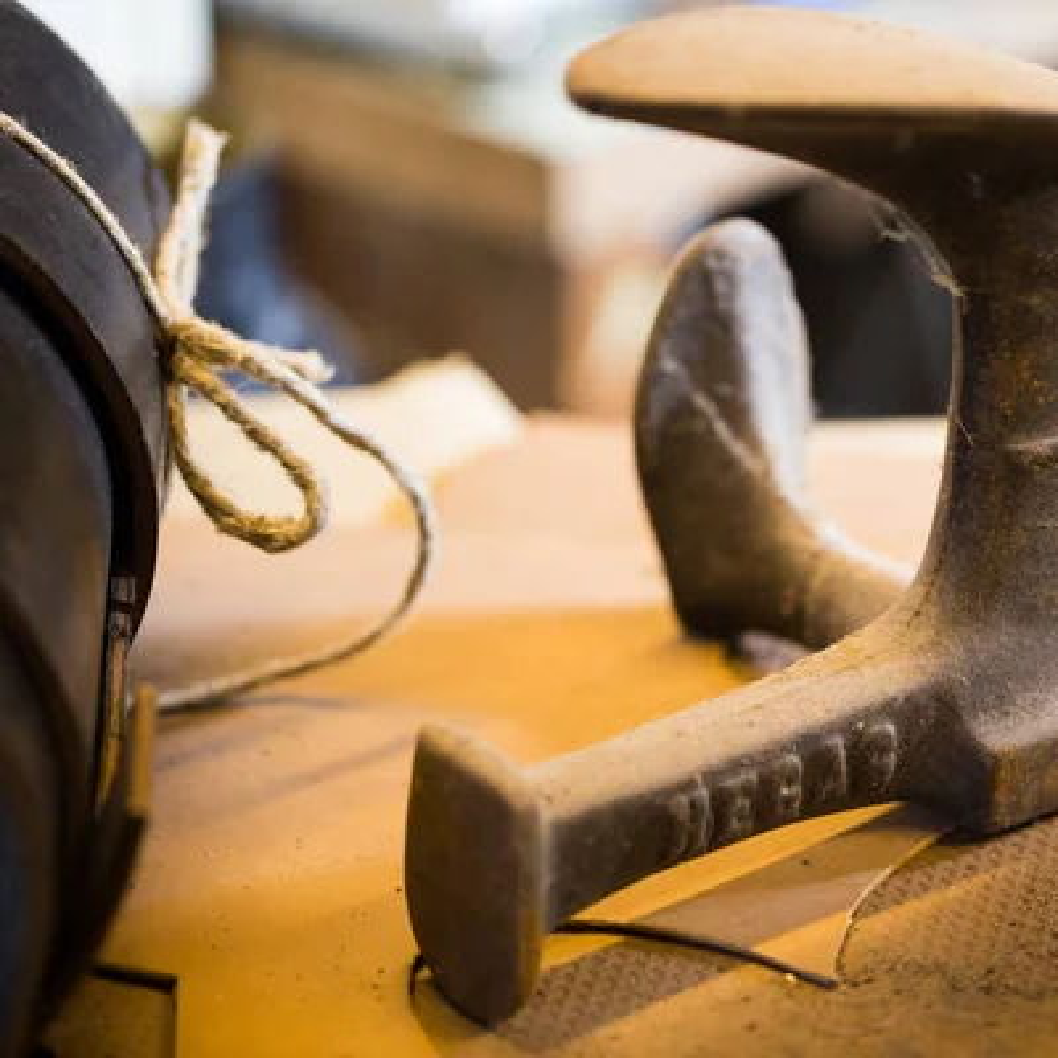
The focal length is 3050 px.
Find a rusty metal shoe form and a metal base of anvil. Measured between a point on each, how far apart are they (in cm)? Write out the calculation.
Rusty metal shoe form: pixel (741, 453), depth ~ 84.6 cm
Metal base of anvil: pixel (559, 839), depth ~ 66.7 cm
Offset across the image ~ 9.6 cm
Depth offset = 84.6 - 66.7 = 17.9 cm
Straight-line distance = sqrt(offset across the image**2 + depth offset**2) = sqrt(9.6**2 + 17.9**2) = 20.3 cm
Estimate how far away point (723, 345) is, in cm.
84.4
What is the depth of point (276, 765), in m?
0.783
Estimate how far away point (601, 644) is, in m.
0.859
